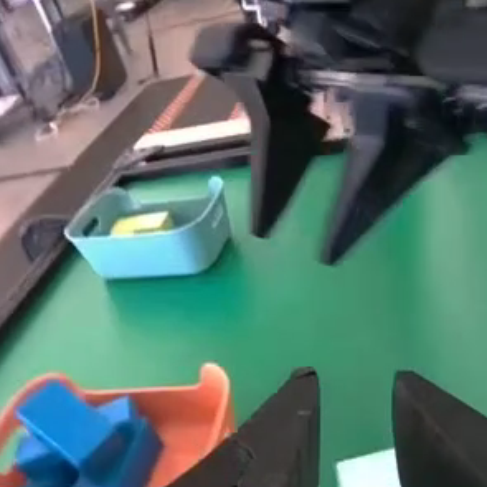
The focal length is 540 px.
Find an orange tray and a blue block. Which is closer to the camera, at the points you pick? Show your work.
Orange tray: pixel (189, 410), depth ≈ 36.8 cm
Blue block: pixel (60, 418), depth ≈ 32.0 cm
Compare the depths: 32.0 < 36.8
Closer: blue block
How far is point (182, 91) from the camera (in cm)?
386.8
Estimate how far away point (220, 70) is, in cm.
26.8
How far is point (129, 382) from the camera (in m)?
0.435
